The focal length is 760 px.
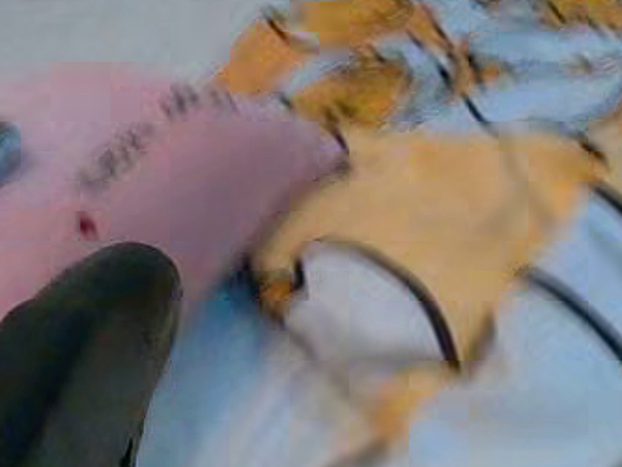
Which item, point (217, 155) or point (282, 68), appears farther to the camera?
point (282, 68)

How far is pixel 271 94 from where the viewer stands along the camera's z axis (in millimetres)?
610

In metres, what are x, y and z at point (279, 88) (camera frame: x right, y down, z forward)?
(-0.025, -0.118, 0.618)

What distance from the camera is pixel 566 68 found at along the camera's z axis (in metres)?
0.556

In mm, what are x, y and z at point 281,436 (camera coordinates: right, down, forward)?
(-12, 84, 319)

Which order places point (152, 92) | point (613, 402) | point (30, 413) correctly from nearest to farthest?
point (30, 413), point (613, 402), point (152, 92)

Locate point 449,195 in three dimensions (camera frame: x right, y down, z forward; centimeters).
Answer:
(6.8, -1.9, 37.0)

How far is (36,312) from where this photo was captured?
0.080 metres

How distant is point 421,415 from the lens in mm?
254

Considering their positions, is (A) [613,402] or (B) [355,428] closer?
(A) [613,402]

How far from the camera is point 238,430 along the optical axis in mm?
328

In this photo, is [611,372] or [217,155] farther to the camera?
[217,155]

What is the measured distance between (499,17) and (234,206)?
16.14 inches

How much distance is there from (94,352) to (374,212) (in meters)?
0.302

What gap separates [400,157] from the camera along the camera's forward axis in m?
0.430

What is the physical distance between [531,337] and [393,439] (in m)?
0.057

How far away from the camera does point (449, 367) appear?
0.892 ft

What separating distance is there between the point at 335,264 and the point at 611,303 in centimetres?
12.9

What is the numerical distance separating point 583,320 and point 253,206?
182mm

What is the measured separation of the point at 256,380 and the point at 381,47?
391 mm

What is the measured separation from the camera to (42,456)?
0.065 m

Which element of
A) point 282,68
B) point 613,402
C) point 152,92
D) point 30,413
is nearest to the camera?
point 30,413

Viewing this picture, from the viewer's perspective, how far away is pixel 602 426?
223mm
